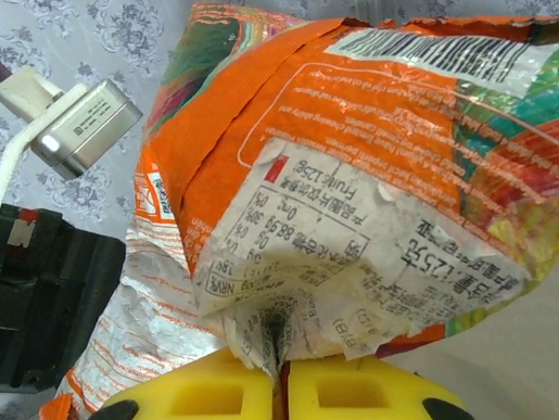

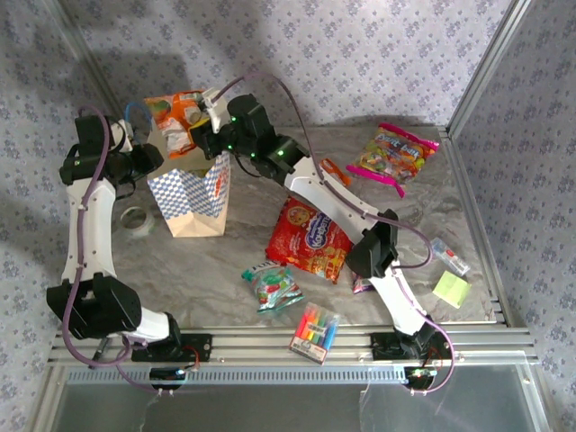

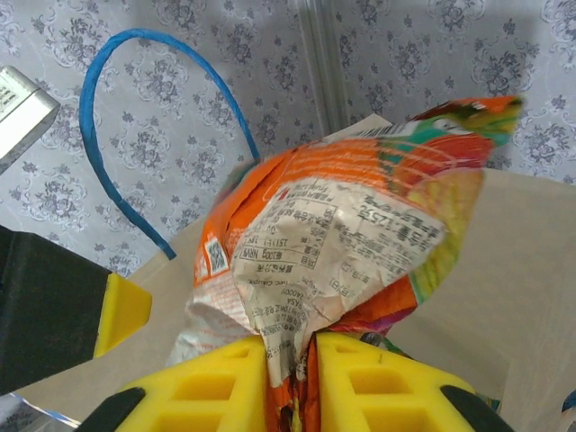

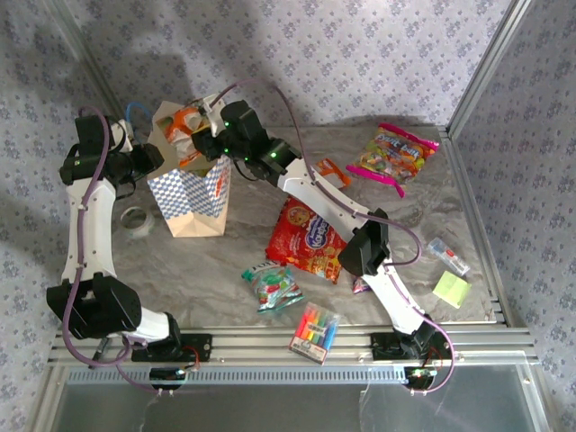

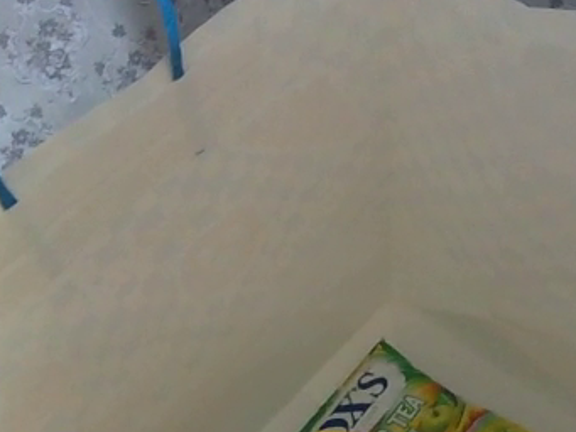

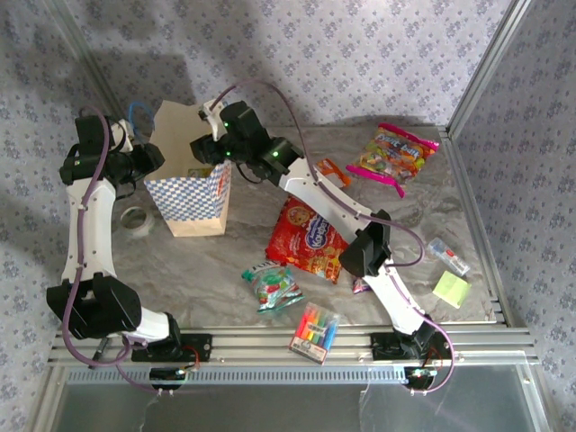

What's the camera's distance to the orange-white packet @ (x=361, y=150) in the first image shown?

6.5 cm

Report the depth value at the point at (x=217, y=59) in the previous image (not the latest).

24.8 cm

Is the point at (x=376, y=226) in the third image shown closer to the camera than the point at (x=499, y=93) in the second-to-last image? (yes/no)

yes

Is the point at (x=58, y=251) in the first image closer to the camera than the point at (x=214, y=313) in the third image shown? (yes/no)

no

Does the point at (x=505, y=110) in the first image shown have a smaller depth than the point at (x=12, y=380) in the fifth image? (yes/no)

yes

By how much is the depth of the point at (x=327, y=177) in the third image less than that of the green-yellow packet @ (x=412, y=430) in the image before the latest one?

28.3 cm

